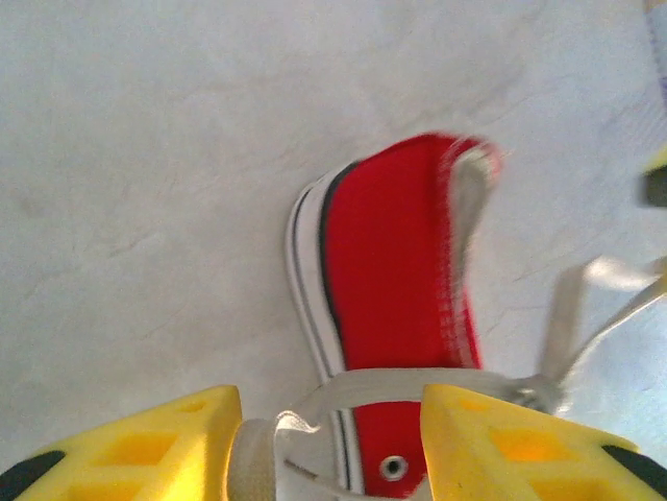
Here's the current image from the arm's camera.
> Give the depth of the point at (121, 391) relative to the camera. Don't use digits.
One hundred twenty-three millimetres
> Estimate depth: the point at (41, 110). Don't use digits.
One hundred nineteen millimetres
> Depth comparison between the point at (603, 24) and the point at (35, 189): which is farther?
The point at (603, 24)
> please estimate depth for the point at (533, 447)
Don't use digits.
Seventy-two millimetres
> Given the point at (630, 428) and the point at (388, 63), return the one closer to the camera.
The point at (388, 63)
